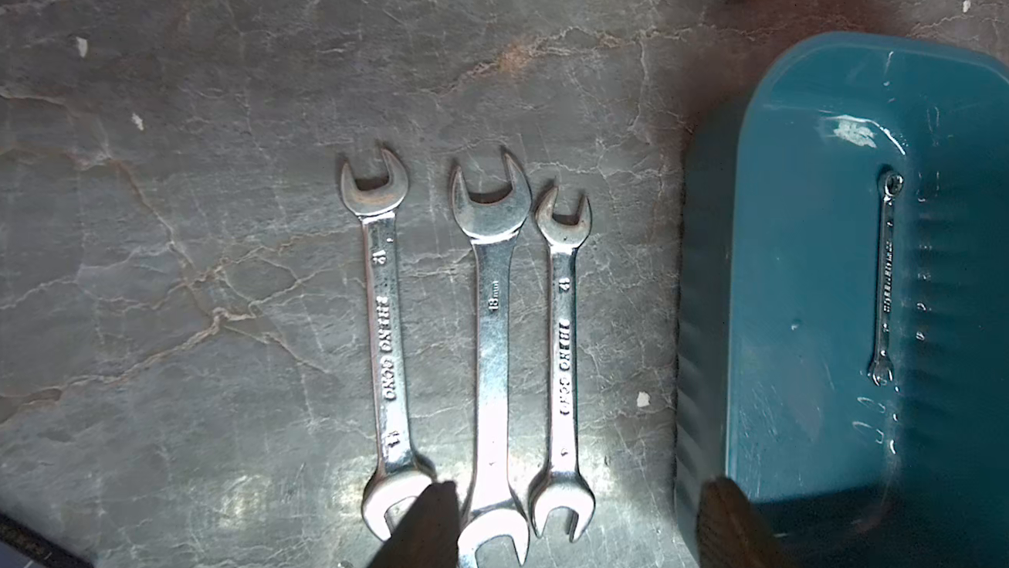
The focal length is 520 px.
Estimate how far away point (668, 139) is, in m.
0.254
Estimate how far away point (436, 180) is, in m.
0.223
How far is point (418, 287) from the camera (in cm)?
22.2
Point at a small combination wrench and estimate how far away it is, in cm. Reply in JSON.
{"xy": [401, 476], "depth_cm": 21.6}
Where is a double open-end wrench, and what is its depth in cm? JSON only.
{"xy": [561, 492], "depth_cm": 23.7}
